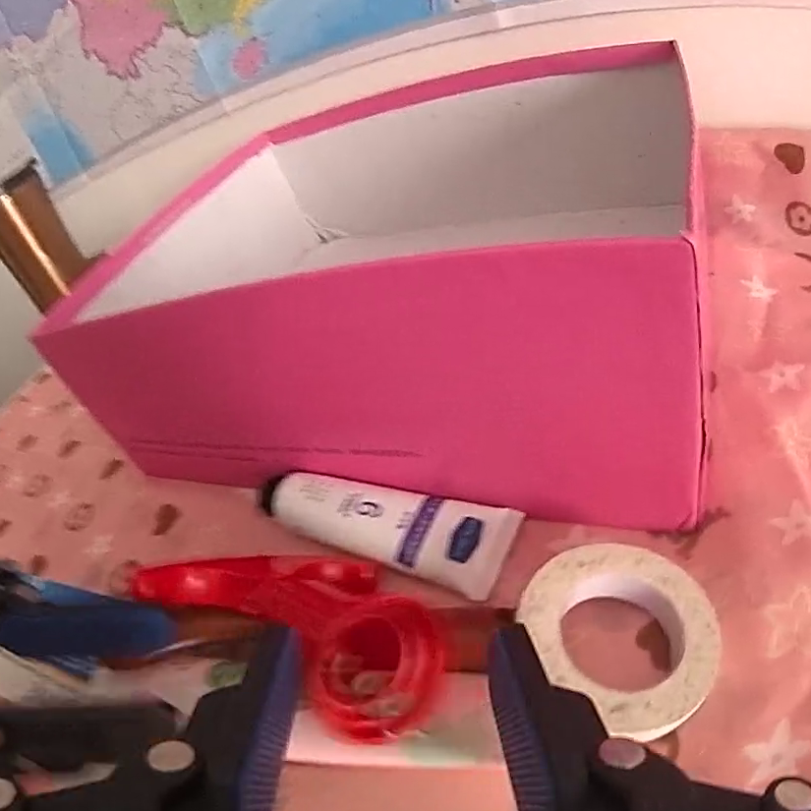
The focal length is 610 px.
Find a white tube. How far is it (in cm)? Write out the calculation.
Pixel: (403, 531)
Endpoints: (385, 565), (398, 490)
Span in the image = sqrt((398 - 385)^2 + (565 - 490)^2) = 76 px
Actual span: about 2.8 cm
Distance = focal length * actual span / span in the image = 610 * 2.8 / 76 = 22.5 cm
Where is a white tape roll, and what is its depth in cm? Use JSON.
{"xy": [621, 648], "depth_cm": 16.3}
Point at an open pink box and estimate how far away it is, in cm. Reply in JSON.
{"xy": [414, 374], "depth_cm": 17.4}
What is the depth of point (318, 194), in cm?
40.6
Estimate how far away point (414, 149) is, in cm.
34.9
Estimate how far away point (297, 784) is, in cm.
14.5
